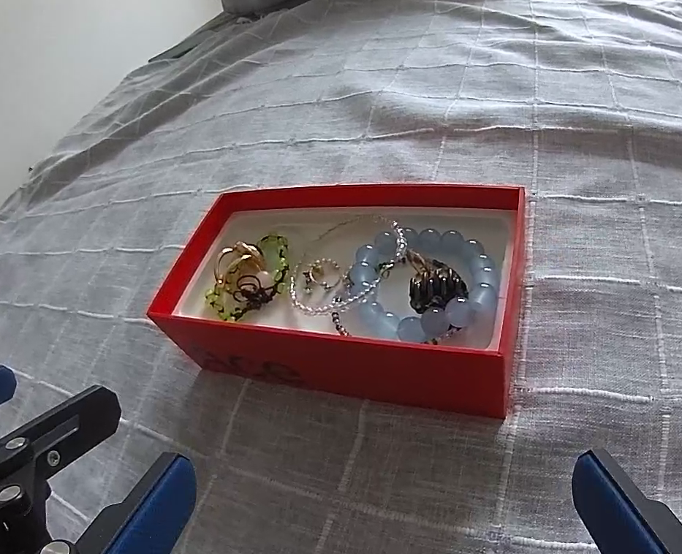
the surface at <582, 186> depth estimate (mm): 264
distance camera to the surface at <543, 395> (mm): 184
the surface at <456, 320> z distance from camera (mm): 170
